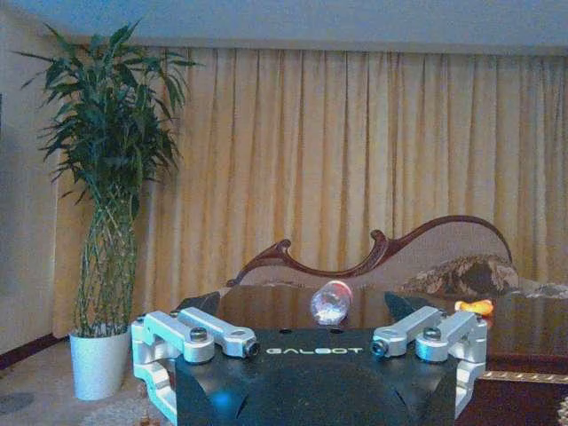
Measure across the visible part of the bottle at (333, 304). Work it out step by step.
Real span ≈ 6.5 cm
Edge pixels: (318, 289), (345, 316)
Span in pixels = √((345 - 318)² + (316 - 289)²) = 38 px
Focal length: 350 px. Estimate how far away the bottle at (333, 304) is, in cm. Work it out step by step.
Distance = focal length · real span / span in pixels = 350 · 6.5 / 38 = 59.9 cm
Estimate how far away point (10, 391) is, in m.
1.963
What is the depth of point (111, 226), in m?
2.024
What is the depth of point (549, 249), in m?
2.644
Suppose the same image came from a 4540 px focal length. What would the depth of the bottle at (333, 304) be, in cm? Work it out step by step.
Distance = focal length · real span / span in pixels = 4540 · 6.5 / 38 = 776.6 cm
